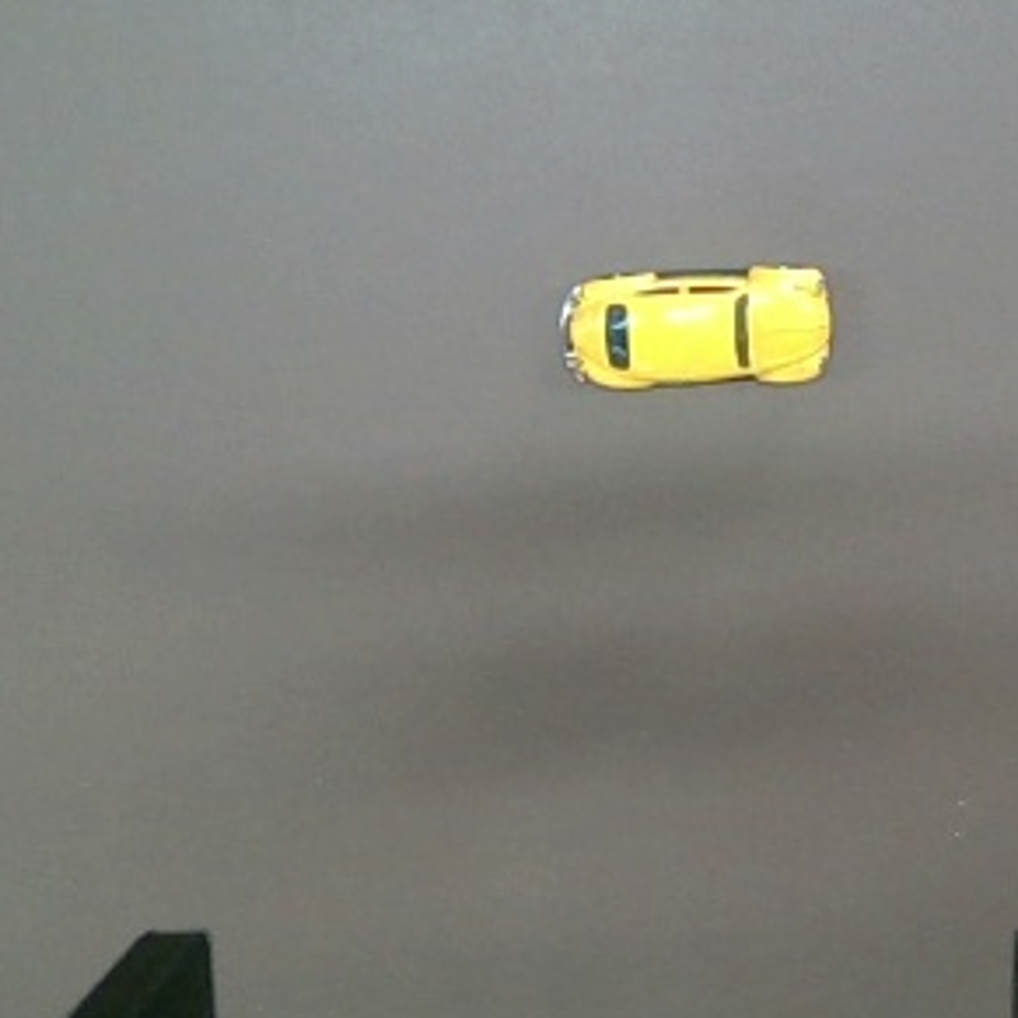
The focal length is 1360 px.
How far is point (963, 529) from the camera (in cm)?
58.6
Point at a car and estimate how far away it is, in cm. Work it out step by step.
Position in the image: (634, 327)
Endpoints: (561, 334), (830, 323)
Apparent span = sqrt((830 - 561)^2 + (334 - 323)^2) = 269 px
True span: about 10.8 cm
Depth = focal length * true span / apparent span = 1360 * 10.8 / 269 = 54.6 cm
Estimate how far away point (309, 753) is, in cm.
59.6
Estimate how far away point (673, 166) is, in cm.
54.8
